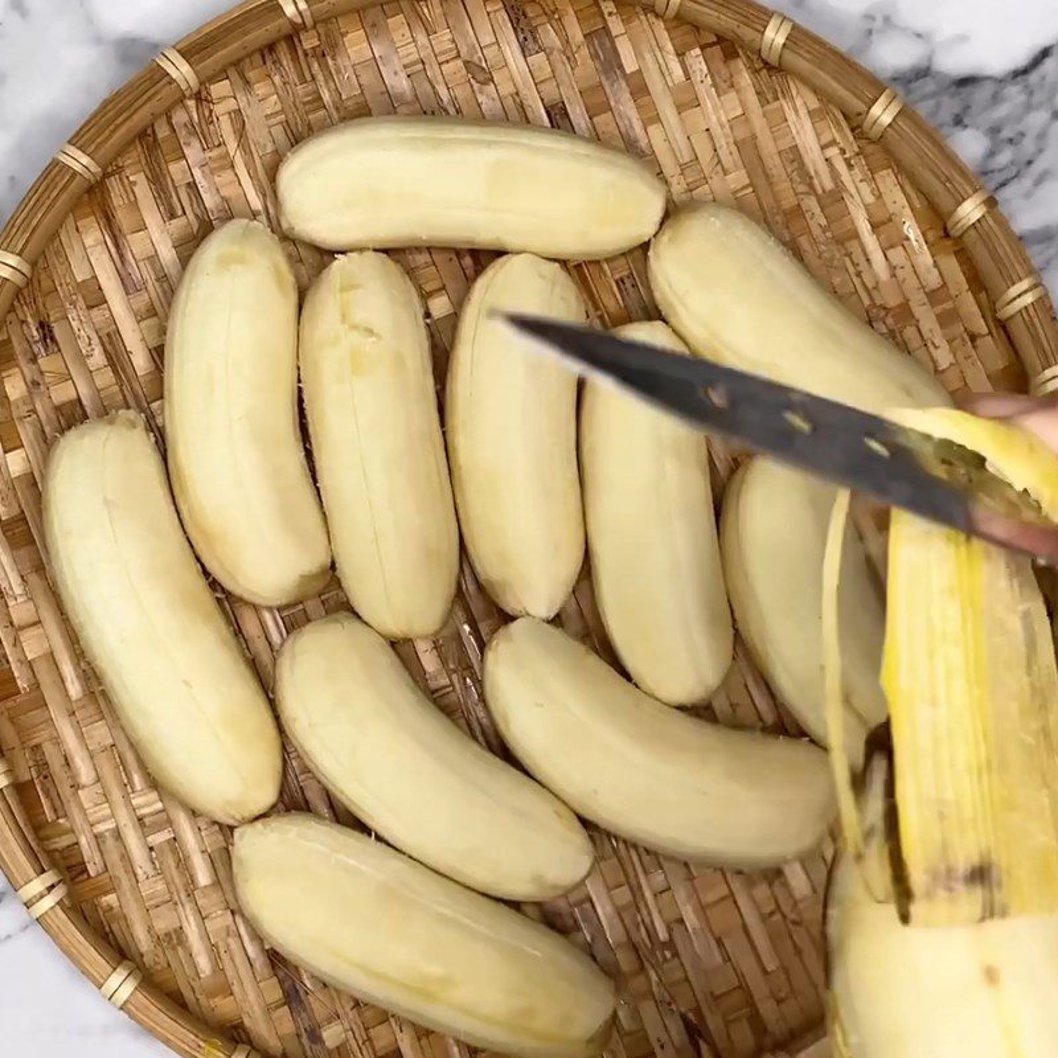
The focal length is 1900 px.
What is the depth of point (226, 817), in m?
0.498
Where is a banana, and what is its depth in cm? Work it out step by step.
Position in the image: (155, 622)
Opposite edges: (72, 431), (242, 820)
Size in the image = √((242 - 72)² + (820 - 431)²) = 425 px
Physical size ≈ 11.0 cm
Depth = focal length × physical size / size in the image = 1900 × 11.0 / 425 = 49.2 cm
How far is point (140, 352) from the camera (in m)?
0.511
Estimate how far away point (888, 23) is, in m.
0.558
